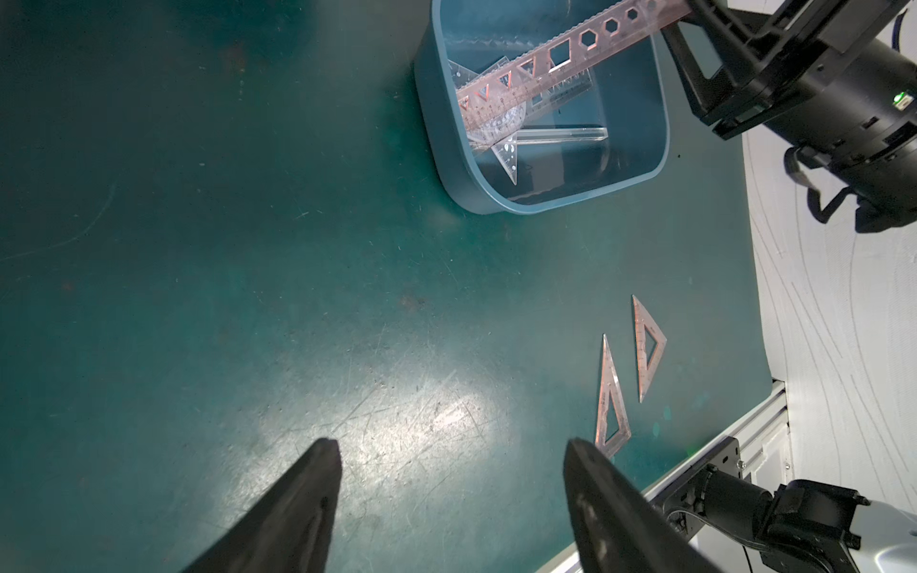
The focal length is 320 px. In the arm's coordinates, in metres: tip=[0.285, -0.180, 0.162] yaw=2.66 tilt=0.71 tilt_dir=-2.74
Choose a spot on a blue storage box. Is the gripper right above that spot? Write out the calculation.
Blue storage box: pixel (495, 198)
Going straight down, the gripper lands at: (352, 367)
Error right in the image ≈ 0.082 m
Error up in the image ≈ 0.108 m
Image right, in the arm's axes = (cos(yaw), sin(yaw)) = (cos(2.66), sin(2.66)) = (-0.886, 0.463)
Image up, in the arm's axes = (-sin(yaw), cos(yaw)) = (-0.463, -0.886)
Move = error right × image right + error up × image up = 0.082 × (-0.886, 0.463) + 0.108 × (-0.463, -0.886) = (-0.123, -0.058) m
Target = tip + move = (0.285, -0.180) + (-0.123, -0.058) = (0.162, -0.238) m
Length of the move = √((-0.123)² + (-0.058)²) = 0.136 m
Lined up (within 0.02 m)? 0.136 ≥ 0.02, so no
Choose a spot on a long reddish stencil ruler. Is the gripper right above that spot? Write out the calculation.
Long reddish stencil ruler: pixel (560, 60)
Going straight down, the gripper lands at: (352, 367)
Error right in the image ≈ 0.133 m
Error up in the image ≈ 0.209 m
Image right, in the arm's axes = (cos(yaw), sin(yaw)) = (cos(2.66), sin(2.66)) = (-0.886, 0.463)
Image up, in the arm's axes = (-sin(yaw), cos(yaw)) = (-0.463, -0.886)
Move = error right × image right + error up × image up = 0.133 × (-0.886, 0.463) + 0.209 × (-0.463, -0.886) = (-0.215, -0.124) m
Target = tip + move = (0.285, -0.180) + (-0.215, -0.124) = (0.070, -0.304) m
Length of the move = √((-0.215)² + (-0.124)²) = 0.248 m
Lined up (within 0.02 m)? 0.248 ≥ 0.02, so no
